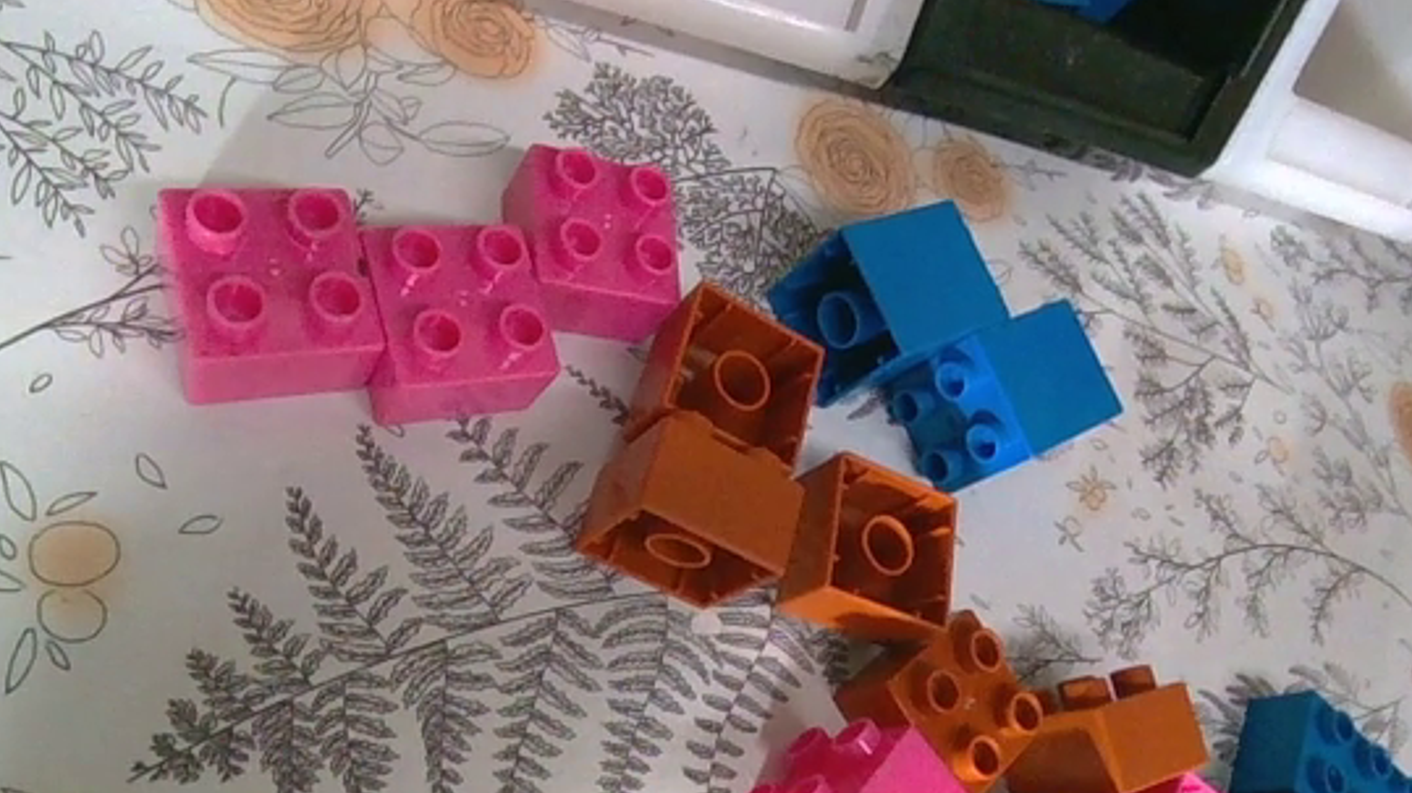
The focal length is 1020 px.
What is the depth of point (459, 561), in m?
0.193
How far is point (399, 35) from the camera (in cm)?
21.9
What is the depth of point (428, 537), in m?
0.192
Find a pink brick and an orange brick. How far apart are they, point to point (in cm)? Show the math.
Pink brick: at (598, 218), depth ~ 20.5 cm
Orange brick: at (865, 574), depth ~ 21.3 cm
Difference across the image ~ 9.1 cm
Depth difference = 21.3 - 20.5 = 0.8 cm
Straight-line distance = sqrt(difference across the image**2 + depth difference**2) = sqrt(9.1**2 + 0.8**2) = 9.1 cm
